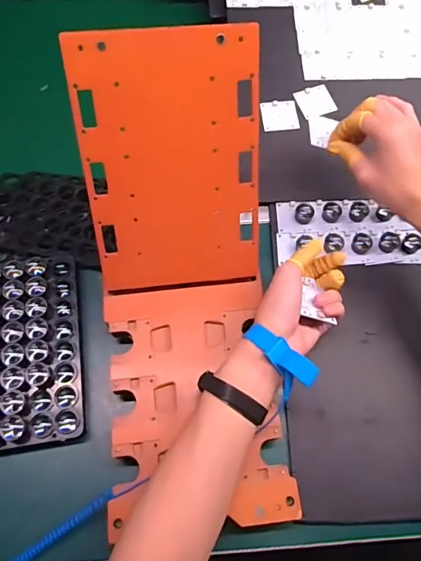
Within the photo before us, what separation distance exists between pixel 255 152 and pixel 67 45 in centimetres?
17.9

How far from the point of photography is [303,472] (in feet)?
1.408

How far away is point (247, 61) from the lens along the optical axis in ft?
1.220

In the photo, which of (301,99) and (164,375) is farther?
(301,99)

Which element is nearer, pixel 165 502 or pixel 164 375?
pixel 165 502

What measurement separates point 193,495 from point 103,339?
213 mm

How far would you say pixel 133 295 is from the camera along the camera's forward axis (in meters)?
0.470

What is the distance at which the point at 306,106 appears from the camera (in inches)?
23.31

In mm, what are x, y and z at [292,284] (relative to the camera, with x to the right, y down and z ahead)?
(77, 4, 418)

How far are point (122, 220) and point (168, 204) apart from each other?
47 mm

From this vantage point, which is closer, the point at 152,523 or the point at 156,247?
the point at 152,523

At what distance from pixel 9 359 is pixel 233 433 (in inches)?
9.24

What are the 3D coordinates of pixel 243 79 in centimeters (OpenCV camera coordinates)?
(2.8, -17.3, 37.9)

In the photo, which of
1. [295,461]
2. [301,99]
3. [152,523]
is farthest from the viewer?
[301,99]

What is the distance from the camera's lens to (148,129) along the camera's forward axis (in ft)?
1.285

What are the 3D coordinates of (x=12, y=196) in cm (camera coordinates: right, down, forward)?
(-23.9, -10.1, 53.2)

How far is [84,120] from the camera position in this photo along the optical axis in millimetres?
378

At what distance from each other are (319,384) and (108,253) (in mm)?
256

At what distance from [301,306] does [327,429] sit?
0.132 metres

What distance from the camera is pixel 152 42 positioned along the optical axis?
357mm

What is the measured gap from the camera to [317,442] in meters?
0.443

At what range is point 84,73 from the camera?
0.360 m

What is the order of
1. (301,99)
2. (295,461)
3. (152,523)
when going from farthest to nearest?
(301,99)
(295,461)
(152,523)
